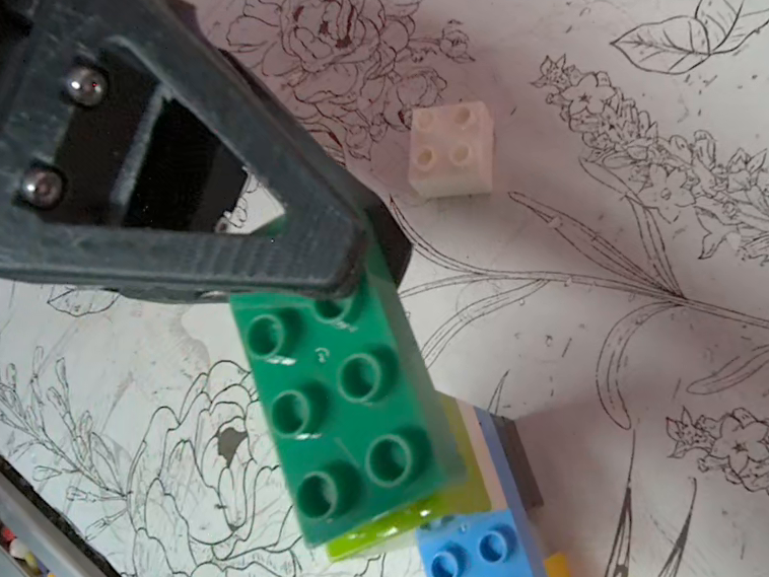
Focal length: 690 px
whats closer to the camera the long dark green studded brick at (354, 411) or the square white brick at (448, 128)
long dark green studded brick

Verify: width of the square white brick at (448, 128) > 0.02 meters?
Yes

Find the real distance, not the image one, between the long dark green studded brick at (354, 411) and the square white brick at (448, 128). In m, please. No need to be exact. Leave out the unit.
0.18

